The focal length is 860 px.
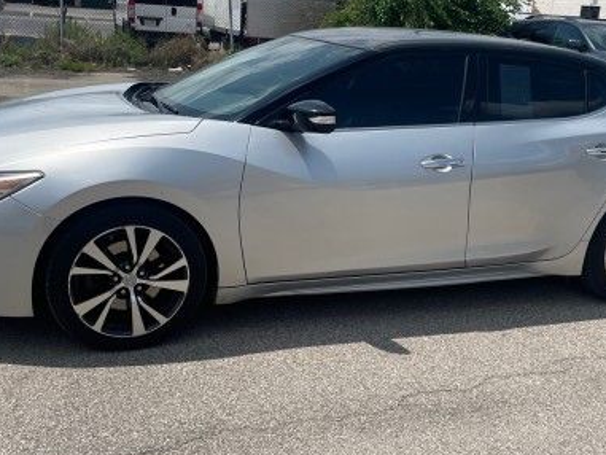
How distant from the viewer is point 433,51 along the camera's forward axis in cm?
467

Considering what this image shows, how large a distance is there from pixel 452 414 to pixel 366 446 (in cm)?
48

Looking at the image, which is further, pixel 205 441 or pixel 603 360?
pixel 603 360

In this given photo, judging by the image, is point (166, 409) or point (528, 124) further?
point (528, 124)

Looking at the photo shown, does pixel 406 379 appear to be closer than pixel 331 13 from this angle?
Yes

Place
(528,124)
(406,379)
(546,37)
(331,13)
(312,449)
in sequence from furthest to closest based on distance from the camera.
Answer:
(331,13) → (546,37) → (528,124) → (406,379) → (312,449)

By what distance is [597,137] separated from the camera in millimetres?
4876

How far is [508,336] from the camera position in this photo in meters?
4.59

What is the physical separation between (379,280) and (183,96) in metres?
1.52

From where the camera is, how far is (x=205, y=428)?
3.50m

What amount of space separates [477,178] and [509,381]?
109cm

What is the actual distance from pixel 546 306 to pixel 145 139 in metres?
2.55

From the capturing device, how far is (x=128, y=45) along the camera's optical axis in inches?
691

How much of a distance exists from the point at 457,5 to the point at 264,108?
46.1ft

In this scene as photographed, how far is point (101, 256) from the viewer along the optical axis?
3.97 m

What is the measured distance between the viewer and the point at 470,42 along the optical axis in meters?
4.79

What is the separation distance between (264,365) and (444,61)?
1925mm

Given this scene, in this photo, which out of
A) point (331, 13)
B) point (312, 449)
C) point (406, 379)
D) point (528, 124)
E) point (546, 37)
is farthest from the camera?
point (331, 13)

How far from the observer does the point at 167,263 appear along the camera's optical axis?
4.08 m

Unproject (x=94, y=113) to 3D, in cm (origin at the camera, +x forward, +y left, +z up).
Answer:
(446, 108, 59)

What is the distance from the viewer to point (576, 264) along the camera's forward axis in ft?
16.4

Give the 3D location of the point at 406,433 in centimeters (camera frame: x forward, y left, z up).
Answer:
(354, -42, -84)

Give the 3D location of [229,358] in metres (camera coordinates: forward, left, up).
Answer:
(4.13, 0.35, -0.62)
